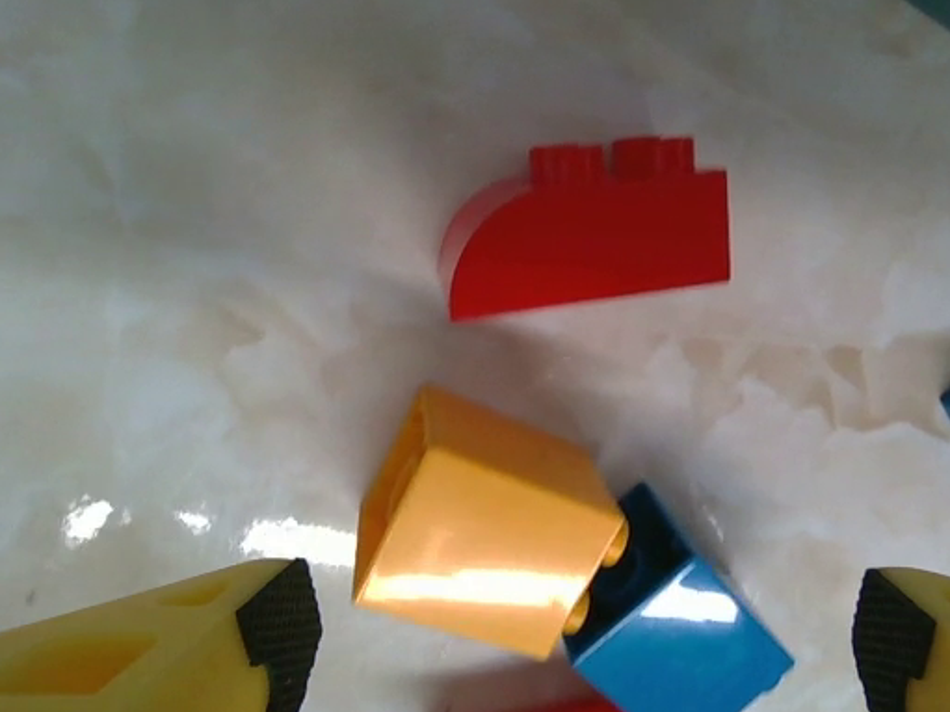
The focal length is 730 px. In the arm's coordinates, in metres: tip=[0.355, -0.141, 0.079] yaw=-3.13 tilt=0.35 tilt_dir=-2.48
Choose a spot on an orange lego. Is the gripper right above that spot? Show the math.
Orange lego: pixel (491, 521)
Where the gripper would land: (532, 486)
Error right in the picture ≈ -0.007 m
Error up in the picture ≈ -0.006 m
Picture right, in the arm's axes = (cos(yaw), sin(yaw)) = (cos(-3.13), sin(-3.13)) = (-1.000, -0.012)
Picture up, in the arm's axes = (-sin(yaw), cos(yaw)) = (0.012, -1.000)
Move = error right × picture right + error up × picture up = -0.007 × (-1.000, -0.012) + (-0.006) × (0.012, -1.000) = (0.007, 0.006) m
New position = tip + move = (0.355, -0.141) + (0.007, 0.006) = (0.362, -0.135) m
Length of the move = √(0.007² + 0.006²) = 0.009 m
Lined up (within 0.02 m)? 0.009 < 0.02, so yes
